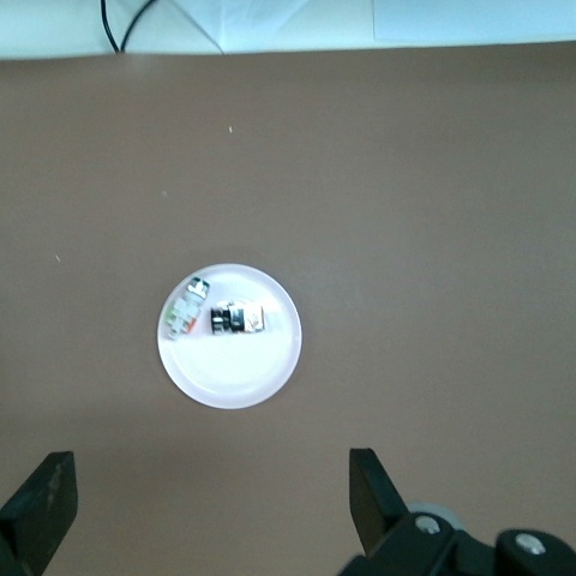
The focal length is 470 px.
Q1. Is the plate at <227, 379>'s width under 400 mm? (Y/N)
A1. Y

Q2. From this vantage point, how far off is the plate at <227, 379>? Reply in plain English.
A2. 607 mm, roughly.

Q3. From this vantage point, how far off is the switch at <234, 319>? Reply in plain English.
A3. Roughly 612 mm from the viewpoint.

